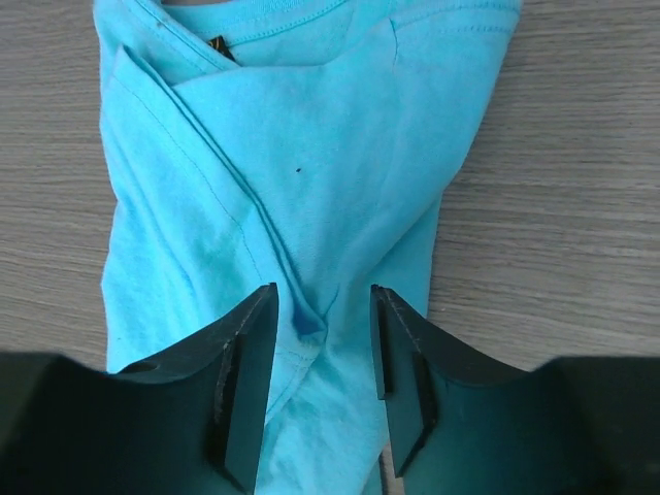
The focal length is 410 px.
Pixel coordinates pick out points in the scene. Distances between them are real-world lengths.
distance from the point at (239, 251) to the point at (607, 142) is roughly 15.5 cm
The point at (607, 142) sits 15.4 cm from the camera.
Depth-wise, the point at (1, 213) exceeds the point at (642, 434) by 22.5 cm.
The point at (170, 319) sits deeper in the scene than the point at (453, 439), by 15.1 cm.
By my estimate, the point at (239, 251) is 18.0 cm from the camera.
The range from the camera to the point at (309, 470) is 17.5 cm.
